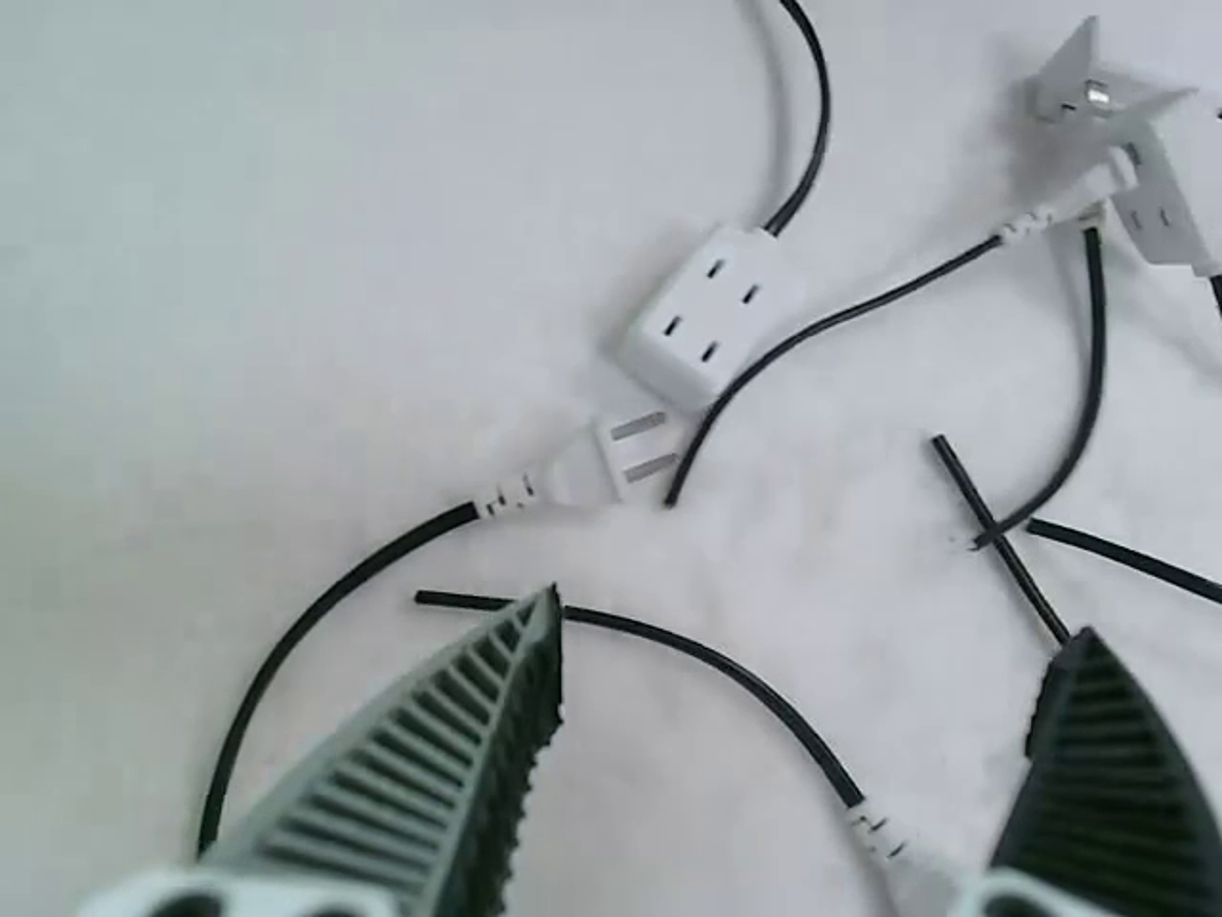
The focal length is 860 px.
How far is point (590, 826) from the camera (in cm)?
20.8
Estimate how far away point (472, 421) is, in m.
0.231
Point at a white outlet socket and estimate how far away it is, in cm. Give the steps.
Pixel: (705, 316)
Opposite edges: (648, 385), (779, 241)
Span in pixels = sqrt((779 - 648)**2 + (385 - 241)**2) = 195 px
Actual span ~ 5.7 cm
Depth = focal length * actual span / span in pixels = 860 * 5.7 / 195 = 25.1 cm
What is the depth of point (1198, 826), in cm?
8.1
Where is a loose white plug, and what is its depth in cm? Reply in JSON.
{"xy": [617, 461], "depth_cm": 23.2}
